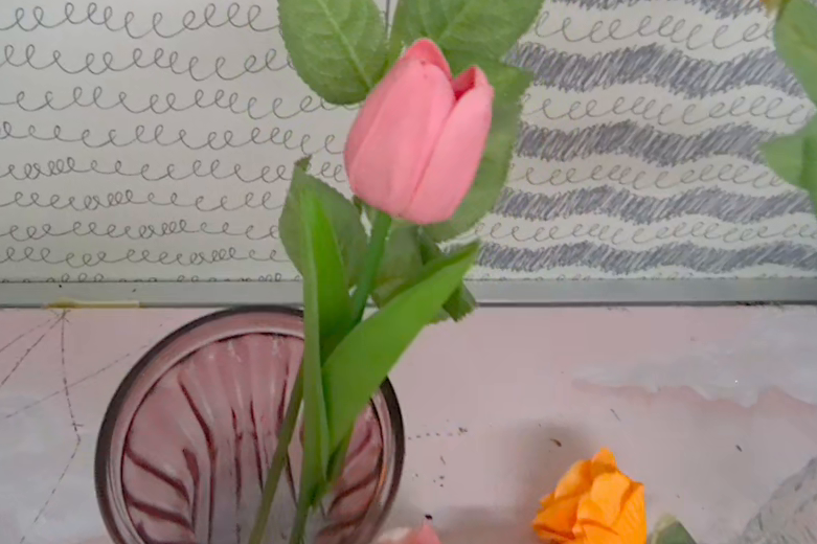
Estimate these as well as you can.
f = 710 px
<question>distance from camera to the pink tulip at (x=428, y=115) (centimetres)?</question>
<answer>~18.6 cm</answer>
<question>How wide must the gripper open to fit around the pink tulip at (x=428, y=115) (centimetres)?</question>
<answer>~3.5 cm</answer>
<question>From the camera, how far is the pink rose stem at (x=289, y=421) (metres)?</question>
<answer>~0.254 m</answer>
